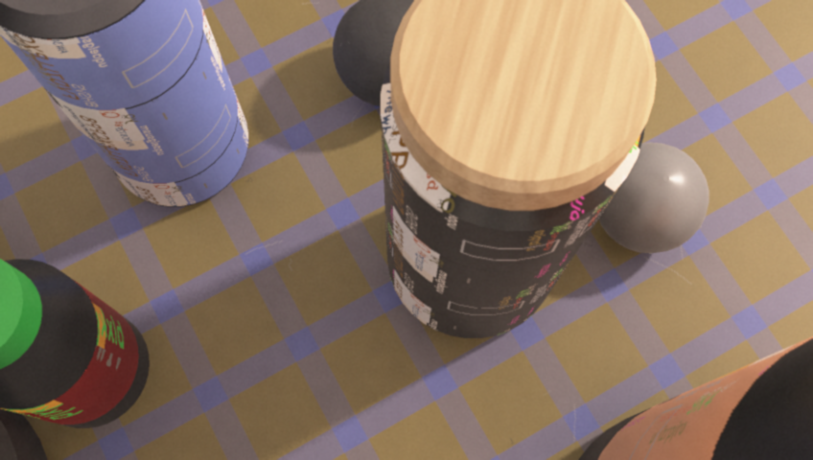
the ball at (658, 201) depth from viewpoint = 12.1 inches
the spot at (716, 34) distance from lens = 14.5 inches
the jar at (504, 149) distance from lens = 7.4 inches
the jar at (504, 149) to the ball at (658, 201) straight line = 5.4 inches
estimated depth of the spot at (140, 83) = 9.9 inches
